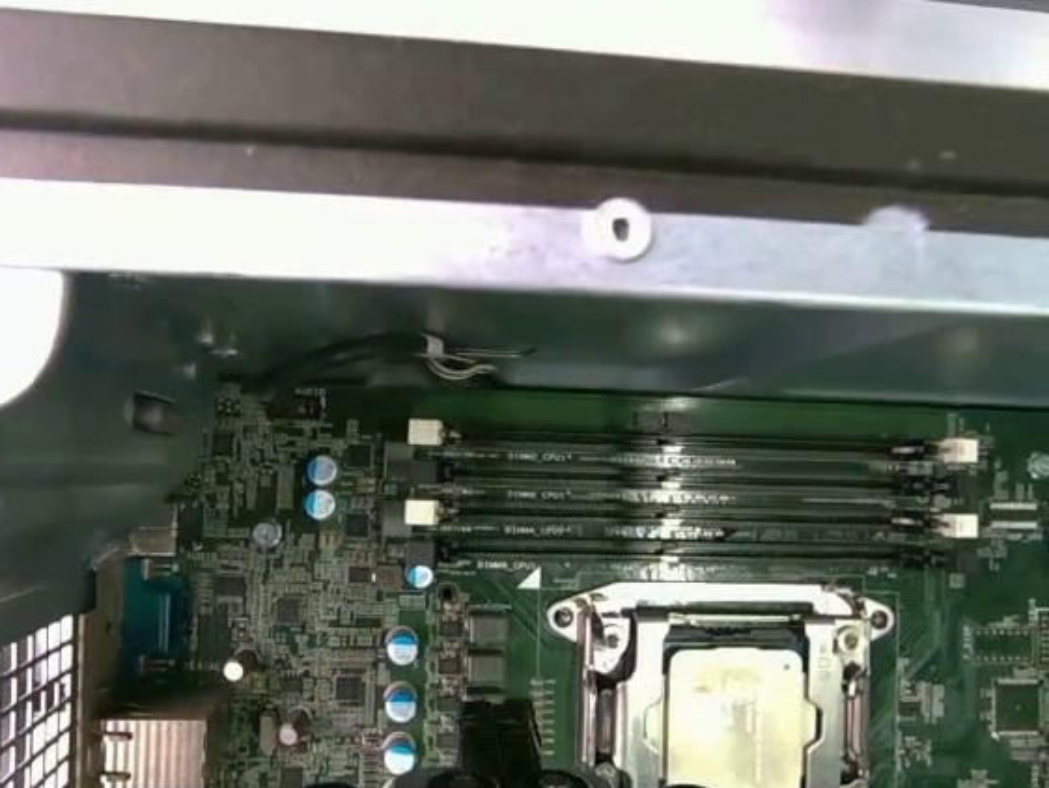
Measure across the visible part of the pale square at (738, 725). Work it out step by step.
True size ≈ 4.3 cm
Opposite edges: (663, 725), (811, 725)
Size in pixels = 811 - 663 = 148 px
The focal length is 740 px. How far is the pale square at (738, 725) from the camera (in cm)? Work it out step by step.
Depth = focal length × true size / size in pixels = 740 × 4.3 / 148 = 21.5 cm
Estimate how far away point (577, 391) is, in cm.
20.1
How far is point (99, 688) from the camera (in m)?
0.169
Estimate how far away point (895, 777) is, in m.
0.213
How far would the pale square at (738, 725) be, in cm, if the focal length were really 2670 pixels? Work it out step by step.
Depth = focal length × true size / size in pixels = 2670 × 4.3 / 148 = 77.6 cm
